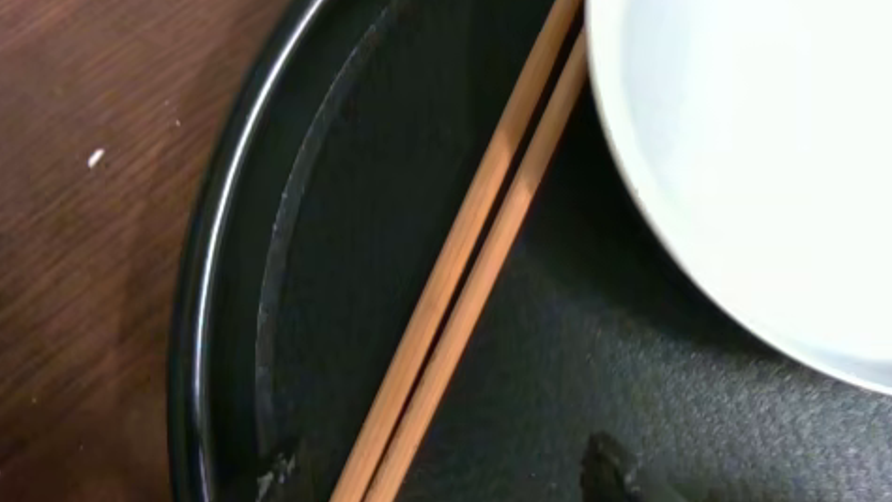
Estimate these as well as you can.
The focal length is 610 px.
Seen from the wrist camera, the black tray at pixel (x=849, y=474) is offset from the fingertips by 110 millimeters right.
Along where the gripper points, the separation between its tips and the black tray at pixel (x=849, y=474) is 52 millimeters.
